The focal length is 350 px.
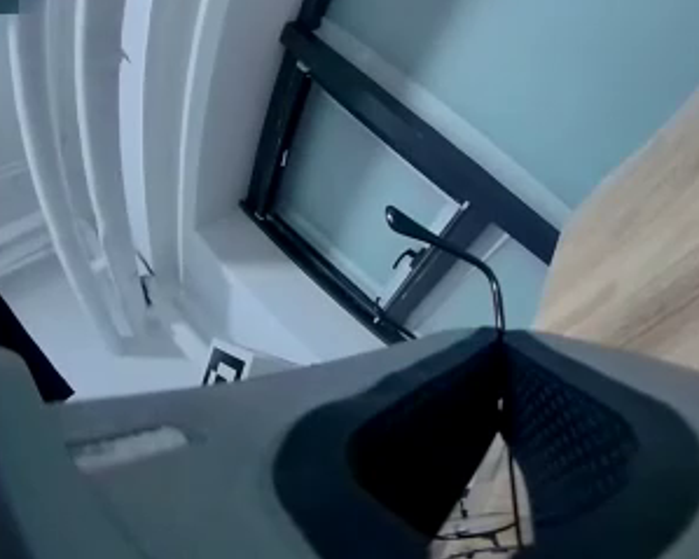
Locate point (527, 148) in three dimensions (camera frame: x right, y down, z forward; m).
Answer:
(0.497, -0.362, 0.878)

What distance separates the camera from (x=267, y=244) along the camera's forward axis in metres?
1.820

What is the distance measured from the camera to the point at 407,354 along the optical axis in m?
0.099

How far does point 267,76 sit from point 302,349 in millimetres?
1114

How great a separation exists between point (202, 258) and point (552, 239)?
158.0 cm

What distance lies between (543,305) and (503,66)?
714 millimetres

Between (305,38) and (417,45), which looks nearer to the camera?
(417,45)

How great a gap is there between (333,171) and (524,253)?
32.50 inches

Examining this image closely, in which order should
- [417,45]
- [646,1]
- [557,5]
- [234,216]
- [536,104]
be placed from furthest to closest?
1. [234,216]
2. [417,45]
3. [536,104]
4. [557,5]
5. [646,1]

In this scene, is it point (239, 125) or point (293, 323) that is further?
point (293, 323)

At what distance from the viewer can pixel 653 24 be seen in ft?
1.525

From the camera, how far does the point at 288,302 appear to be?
1.705 metres

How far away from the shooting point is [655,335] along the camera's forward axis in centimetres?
19.6

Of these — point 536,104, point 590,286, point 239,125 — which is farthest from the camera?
point 239,125

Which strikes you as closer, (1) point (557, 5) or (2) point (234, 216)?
(1) point (557, 5)

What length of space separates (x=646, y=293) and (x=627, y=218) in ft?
0.550

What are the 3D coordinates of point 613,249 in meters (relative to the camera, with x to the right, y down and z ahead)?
(0.295, -0.017, 0.334)

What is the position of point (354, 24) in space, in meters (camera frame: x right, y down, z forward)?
(-0.044, -0.824, 1.010)

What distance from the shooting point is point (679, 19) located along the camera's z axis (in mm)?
416

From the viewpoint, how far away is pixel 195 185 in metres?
1.504

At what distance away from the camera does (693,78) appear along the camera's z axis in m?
0.473

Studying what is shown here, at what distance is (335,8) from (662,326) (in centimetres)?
129.8

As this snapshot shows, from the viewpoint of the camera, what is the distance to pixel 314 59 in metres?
1.079
